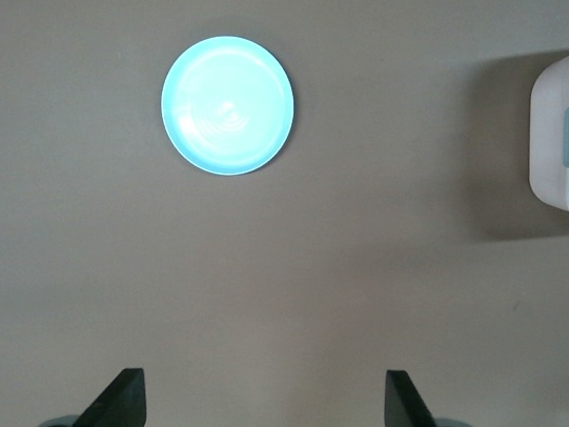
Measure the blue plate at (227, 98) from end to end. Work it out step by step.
Real size ≈ 18.6 cm
Endpoints: (227, 37), (227, 175)
Size in pixels = 175 − 37 = 138 px
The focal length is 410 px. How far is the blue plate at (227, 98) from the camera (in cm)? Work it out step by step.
Depth = focal length × real size / size in pixels = 410 × 18.6 / 138 = 55.3 cm
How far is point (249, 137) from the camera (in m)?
0.583
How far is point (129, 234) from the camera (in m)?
0.626
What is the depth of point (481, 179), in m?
0.590
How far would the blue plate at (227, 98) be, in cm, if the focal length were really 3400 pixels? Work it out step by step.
Depth = focal length × real size / size in pixels = 3400 × 18.6 / 138 = 458.3 cm
